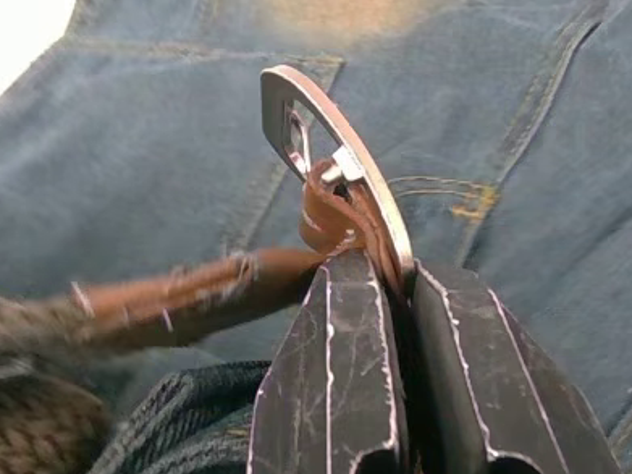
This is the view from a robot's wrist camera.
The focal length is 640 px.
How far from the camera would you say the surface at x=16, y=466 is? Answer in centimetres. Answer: 9.4 centimetres
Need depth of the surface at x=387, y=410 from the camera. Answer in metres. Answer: 0.056 metres
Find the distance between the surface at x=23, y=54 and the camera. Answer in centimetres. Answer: 34.1 centimetres
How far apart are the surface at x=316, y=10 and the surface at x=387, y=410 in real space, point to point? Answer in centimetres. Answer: 28.6 centimetres
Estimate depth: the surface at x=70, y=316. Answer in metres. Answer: 0.087 metres
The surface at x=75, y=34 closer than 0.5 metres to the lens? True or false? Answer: true
